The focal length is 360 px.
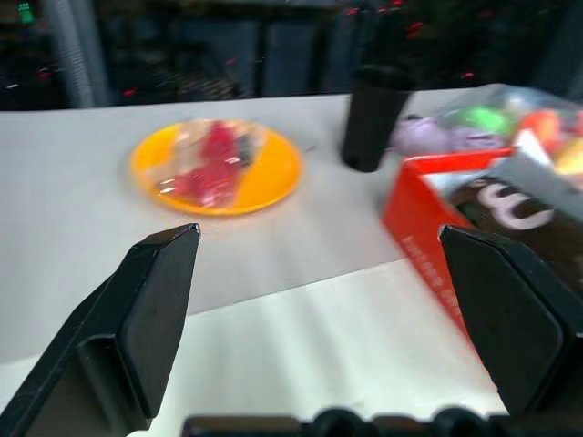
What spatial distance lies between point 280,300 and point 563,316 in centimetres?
23.7

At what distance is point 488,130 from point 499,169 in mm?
164

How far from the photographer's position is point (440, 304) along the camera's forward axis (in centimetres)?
29.0

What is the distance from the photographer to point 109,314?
61 millimetres

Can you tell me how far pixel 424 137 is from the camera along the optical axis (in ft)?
1.454

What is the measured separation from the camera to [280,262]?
1.038 ft

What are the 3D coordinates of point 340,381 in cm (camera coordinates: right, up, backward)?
(3.2, -11.0, -24.0)

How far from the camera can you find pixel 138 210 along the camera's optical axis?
0.352m

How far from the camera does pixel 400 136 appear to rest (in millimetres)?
459

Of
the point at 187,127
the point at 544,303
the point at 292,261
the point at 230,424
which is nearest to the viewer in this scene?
the point at 230,424

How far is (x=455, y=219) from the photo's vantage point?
0.856 ft

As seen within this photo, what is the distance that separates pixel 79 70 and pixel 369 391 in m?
0.696

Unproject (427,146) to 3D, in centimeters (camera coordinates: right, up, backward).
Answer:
(16.4, 8.8, -43.9)

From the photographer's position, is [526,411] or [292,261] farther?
[292,261]

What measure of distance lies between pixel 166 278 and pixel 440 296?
0.260 metres

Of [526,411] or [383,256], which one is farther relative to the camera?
[383,256]

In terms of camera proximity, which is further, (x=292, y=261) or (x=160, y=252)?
(x=292, y=261)

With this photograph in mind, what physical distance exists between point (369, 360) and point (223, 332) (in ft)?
0.347

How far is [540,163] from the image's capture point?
33.6 centimetres

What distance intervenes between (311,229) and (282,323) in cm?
10.9

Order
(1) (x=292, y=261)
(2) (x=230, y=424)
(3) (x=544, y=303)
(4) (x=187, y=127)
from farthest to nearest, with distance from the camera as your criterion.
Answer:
(4) (x=187, y=127)
(1) (x=292, y=261)
(3) (x=544, y=303)
(2) (x=230, y=424)

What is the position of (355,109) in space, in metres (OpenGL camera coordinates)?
(0.068, 0.117, -0.389)

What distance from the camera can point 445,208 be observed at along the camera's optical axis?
26.8 centimetres
